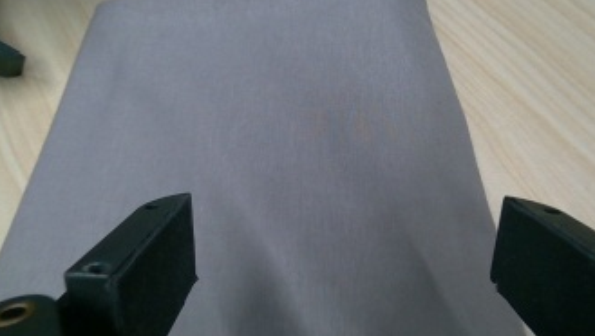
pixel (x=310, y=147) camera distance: 0.139 m.
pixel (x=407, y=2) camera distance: 0.175 m.
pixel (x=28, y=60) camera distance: 0.213 m.
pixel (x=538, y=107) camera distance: 0.175 m.
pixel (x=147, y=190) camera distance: 0.150 m.
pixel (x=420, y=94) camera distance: 0.152 m.
